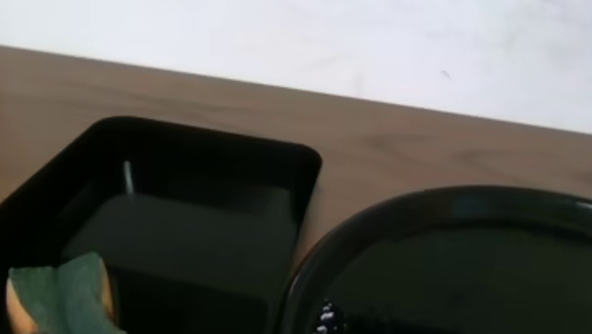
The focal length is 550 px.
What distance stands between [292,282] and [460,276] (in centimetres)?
11.8

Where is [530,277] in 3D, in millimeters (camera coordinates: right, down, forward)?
(157, 74, 372)

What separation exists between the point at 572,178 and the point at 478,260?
0.179m

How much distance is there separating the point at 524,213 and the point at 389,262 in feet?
0.403

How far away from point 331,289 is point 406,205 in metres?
0.100

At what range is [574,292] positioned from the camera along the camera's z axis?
36.3 cm

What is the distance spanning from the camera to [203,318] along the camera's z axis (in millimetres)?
321

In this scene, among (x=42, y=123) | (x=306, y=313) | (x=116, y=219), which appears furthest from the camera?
(x=42, y=123)

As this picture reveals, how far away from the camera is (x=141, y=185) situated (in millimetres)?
432

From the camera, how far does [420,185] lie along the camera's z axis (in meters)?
0.472

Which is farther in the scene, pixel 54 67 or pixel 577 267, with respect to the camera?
pixel 54 67

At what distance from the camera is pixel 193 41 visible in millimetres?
607

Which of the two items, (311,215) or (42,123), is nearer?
(311,215)

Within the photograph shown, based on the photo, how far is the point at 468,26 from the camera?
549mm

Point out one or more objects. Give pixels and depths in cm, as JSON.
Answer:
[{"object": "rectangular black tray", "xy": [180, 138], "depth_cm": 43.1}]

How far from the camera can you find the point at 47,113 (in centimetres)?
53.0

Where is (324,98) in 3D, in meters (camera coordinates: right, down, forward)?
(0.030, -0.077, 0.613)

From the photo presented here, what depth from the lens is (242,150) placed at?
424 millimetres
